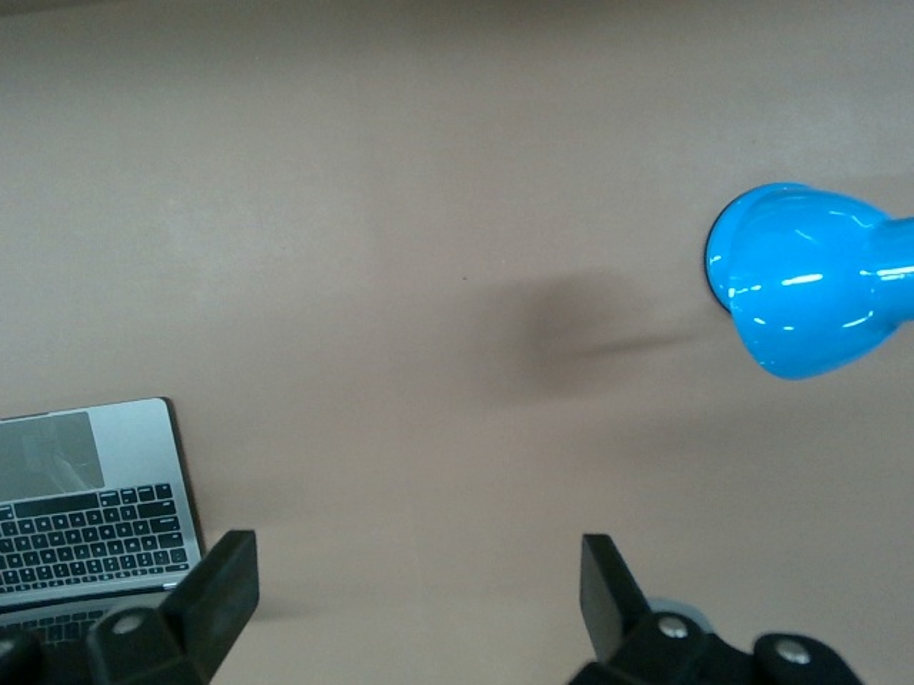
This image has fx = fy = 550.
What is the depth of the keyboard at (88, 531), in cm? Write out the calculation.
Physical size ≈ 10.2 cm
Edges: (83, 492), (95, 582)
Size in pixels = √((95 − 83)² + (582 − 492)²) = 91 px
Distance = focal length × physical size / size in pixels = 550 × 10.2 / 91 = 61.6 cm
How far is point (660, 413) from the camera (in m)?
0.570
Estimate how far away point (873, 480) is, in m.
0.575
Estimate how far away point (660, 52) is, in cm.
52.3
